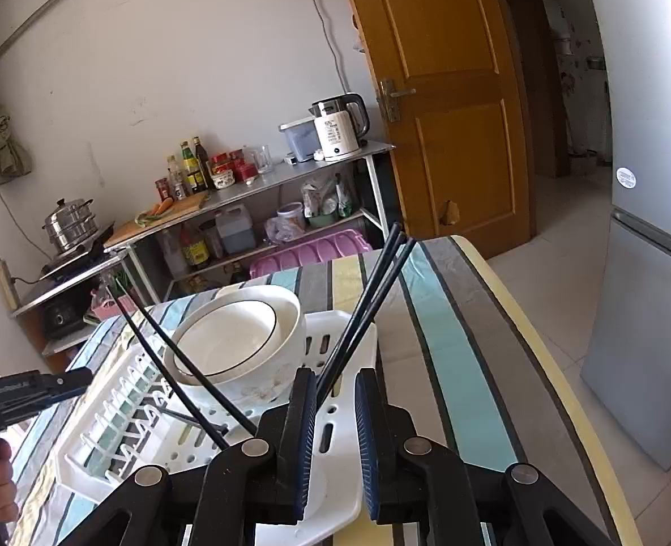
Question: Pixel (127, 283) — depth? Tell me briefly.
Answer: Estimated at 1.3 metres.

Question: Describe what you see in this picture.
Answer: My gripper is over a table with a striped cloth, where a white dish rack holds bowls and black chopsticks, with a metal shelf of kitchen items, a wooden door and a grey fridge beyond.

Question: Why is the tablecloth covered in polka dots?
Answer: The tablecloth isn't polka-dotted; it has stripes.

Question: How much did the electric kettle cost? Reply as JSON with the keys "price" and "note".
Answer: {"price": null, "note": "The photo doesn't show what the kettle cost, so I can't tell."}

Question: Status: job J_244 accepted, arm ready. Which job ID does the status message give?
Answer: The job ID is J_244.

